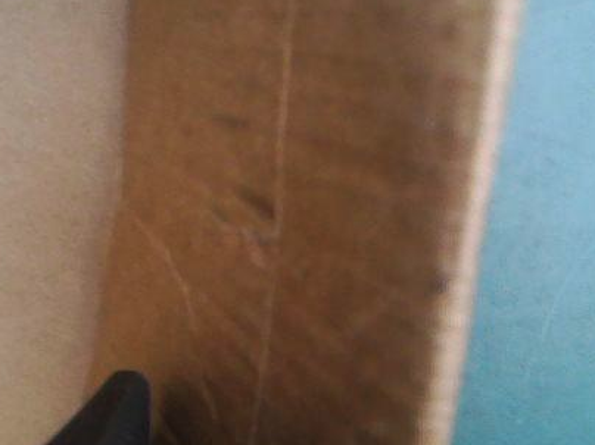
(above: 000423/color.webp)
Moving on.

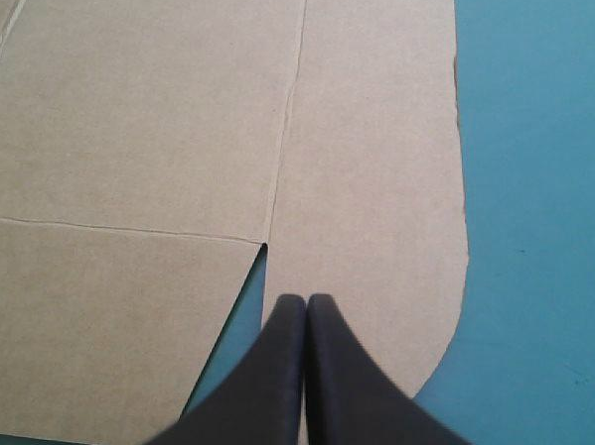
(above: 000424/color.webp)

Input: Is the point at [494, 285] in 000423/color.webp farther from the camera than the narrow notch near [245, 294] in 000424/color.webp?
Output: No
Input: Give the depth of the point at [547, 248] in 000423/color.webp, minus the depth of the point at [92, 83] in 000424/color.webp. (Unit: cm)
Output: -10.1
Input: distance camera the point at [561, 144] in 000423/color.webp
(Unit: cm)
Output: 17.8
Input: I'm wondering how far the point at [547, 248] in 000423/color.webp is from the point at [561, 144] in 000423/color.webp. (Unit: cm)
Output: 2.5
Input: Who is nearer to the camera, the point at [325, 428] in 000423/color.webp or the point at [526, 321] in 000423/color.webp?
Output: point at [325, 428] in 000423/color.webp
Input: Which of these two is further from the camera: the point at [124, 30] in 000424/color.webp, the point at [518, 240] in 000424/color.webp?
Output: point at [124, 30] in 000424/color.webp
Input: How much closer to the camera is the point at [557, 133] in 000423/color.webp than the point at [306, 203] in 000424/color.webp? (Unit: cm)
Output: 7.6
